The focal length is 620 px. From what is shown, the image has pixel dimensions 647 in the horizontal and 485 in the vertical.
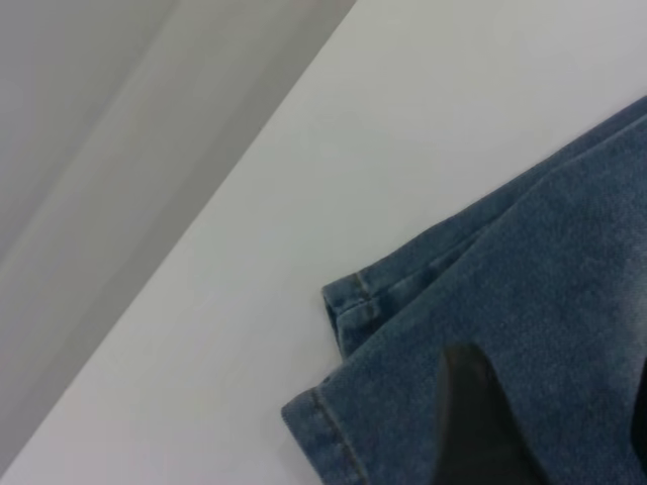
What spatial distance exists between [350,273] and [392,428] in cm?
7.1

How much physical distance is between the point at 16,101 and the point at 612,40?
28.0 cm

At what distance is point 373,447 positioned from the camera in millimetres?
235

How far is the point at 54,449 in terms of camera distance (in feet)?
0.966

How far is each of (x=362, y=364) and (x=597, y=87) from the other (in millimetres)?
152

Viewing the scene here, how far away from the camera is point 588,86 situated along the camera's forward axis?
0.264m

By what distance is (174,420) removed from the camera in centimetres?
27.9

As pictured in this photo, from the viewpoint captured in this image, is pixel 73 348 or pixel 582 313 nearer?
pixel 582 313

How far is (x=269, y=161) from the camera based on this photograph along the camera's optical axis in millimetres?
306

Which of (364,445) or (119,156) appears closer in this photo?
(364,445)

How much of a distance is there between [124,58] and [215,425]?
19.5cm

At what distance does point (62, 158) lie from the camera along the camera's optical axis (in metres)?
0.327

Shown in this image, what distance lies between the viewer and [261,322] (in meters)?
0.281

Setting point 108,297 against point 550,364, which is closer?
point 550,364

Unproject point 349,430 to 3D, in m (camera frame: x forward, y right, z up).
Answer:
(0.238, 0.007, -0.069)

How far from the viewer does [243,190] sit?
1.005 feet

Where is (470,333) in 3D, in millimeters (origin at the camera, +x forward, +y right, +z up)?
(234, 53, -32)

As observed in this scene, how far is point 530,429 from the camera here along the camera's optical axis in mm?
219

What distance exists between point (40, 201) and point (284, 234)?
0.138m

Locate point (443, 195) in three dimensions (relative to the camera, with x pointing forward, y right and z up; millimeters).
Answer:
(271, 49, 24)

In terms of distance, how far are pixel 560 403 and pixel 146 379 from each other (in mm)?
182
